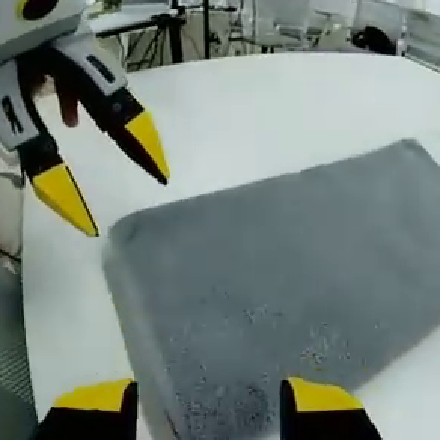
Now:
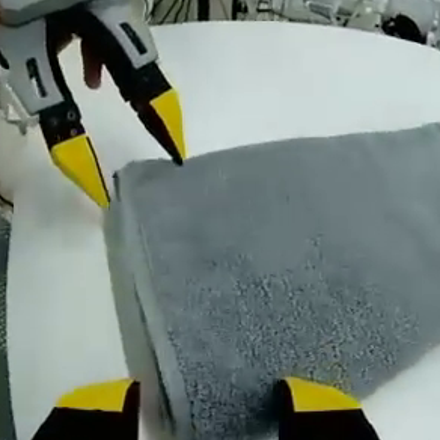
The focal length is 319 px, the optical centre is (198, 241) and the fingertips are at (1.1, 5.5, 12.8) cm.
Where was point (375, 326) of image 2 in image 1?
[350, 335]
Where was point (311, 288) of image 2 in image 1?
[289, 310]
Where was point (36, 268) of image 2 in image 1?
[46, 315]
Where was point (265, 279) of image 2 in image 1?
[248, 308]
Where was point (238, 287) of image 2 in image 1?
[225, 316]
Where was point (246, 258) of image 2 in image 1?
[230, 294]
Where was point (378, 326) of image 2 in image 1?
[353, 335]
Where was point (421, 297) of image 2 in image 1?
[391, 307]
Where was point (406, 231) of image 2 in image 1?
[373, 250]
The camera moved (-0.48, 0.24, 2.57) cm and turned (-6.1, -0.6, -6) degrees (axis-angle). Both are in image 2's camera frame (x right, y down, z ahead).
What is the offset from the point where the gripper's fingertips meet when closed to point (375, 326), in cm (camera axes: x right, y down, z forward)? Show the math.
Same point in image 1: (350, 335)
Lens distortion: too large to triangulate
Estimated depth: about 13.8 cm
Right of the camera: about 8.9 cm
Down from the camera: about 4.2 cm
From the fingertips = (right, down, depth) - fingertips = (8.9, 4.2, 13.8) - (1.1, 5.5, 12.8) = (7.8, -1.3, 1.0) cm
Between the fingers? no
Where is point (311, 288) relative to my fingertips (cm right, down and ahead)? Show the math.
Same point in image 1: (289, 310)
Lens distortion: small
Corrected for the turn = (289, 310) rotated by (6.1, 0.6, 6) degrees = (285, 284)
Shift in x = 285 - 311 = -26 px
Pixels from centre = 285 - 198 = 87 px
Depth = (focal length * move right - pixels from centre * move ahead) / shift = (319 * (-0.48) - 87 * 2.57) / (-26) = (-153.12 - 223.59) / (-26) = -376.71 / (-26) = 14.5 cm
Right of the camera: about 5.4 cm
Down from the camera: about 2.2 cm
From the fingertips = (right, down, depth) - fingertips = (5.4, 2.2, 14.5) - (1.1, 5.5, 12.8) = (4.3, -3.3, 1.7) cm
Between the fingers? no
